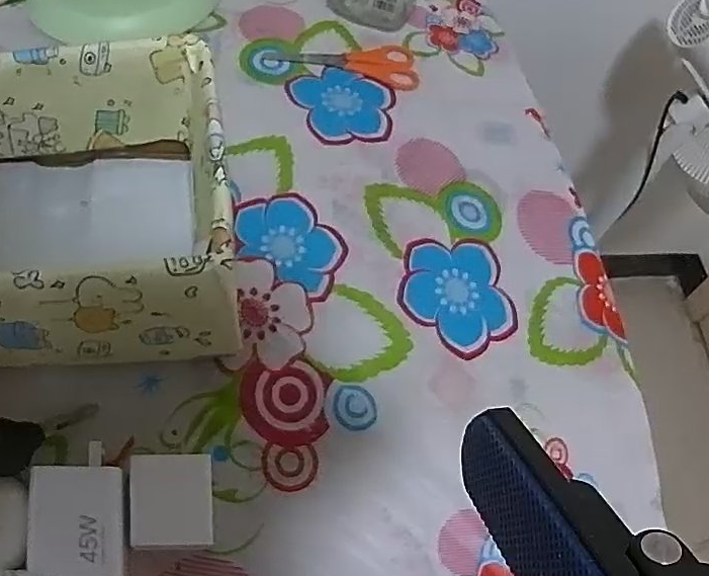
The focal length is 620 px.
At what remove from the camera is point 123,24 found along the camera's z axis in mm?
449

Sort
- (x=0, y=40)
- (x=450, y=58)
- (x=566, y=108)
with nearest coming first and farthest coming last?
(x=0, y=40) < (x=450, y=58) < (x=566, y=108)

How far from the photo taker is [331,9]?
526mm

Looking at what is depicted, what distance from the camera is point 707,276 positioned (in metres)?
1.393

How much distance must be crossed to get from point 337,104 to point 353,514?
0.974ft

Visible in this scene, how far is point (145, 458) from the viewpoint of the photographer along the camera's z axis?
11.17 inches

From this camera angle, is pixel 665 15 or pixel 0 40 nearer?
pixel 0 40

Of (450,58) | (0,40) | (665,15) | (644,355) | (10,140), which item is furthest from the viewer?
(644,355)

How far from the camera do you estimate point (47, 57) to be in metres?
0.303

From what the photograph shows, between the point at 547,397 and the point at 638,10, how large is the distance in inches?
24.07

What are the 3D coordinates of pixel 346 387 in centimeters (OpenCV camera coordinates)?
(-0.4, 5.5, 34.9)

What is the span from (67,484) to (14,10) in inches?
16.90

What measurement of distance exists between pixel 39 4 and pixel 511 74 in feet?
1.393

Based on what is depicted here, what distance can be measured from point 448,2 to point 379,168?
0.251 metres

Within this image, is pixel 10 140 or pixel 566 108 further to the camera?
pixel 566 108

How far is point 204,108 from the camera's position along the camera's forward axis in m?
0.310

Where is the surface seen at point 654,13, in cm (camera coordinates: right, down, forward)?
(43.5, -35.2, 72.8)

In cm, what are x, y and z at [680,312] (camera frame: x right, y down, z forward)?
(83.4, 7.5, 142.7)

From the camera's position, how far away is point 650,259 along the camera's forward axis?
1403mm

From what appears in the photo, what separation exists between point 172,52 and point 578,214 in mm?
318

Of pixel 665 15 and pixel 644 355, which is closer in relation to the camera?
pixel 665 15

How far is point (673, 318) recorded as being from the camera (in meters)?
1.415

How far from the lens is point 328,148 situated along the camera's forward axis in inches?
17.24
